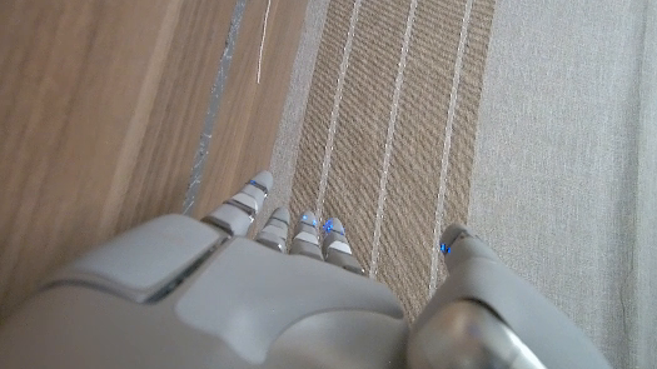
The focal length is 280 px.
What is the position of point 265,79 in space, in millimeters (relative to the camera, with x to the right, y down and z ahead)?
(-80, -124, 355)

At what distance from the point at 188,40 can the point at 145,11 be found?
0.04 m

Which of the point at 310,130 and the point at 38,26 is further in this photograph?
the point at 310,130

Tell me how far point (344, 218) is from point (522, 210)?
1.040 feet

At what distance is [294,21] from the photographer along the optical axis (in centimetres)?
44.2

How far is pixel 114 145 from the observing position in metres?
0.13

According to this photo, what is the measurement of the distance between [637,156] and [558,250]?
0.24 meters

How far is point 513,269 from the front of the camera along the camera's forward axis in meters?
0.47

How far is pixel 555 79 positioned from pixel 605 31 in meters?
0.15

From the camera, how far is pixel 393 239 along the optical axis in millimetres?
466

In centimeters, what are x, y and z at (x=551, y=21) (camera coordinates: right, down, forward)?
(44.0, -29.7, 54.7)

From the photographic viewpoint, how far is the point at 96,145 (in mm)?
122

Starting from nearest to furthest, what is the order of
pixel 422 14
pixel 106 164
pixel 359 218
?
pixel 106 164 < pixel 359 218 < pixel 422 14

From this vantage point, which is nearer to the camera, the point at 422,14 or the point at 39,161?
the point at 39,161

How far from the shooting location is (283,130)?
484 mm

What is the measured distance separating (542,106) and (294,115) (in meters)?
0.46

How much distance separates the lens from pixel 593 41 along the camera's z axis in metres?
0.55

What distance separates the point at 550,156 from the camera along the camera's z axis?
50.7 centimetres

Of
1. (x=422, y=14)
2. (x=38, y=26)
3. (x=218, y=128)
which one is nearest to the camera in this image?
(x=38, y=26)

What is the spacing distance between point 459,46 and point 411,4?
0.395 ft

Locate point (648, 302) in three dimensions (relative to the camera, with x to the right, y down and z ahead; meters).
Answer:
(0.562, 0.191, 0.481)

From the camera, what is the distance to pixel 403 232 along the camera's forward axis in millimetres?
469

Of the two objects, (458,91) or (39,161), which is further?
(458,91)
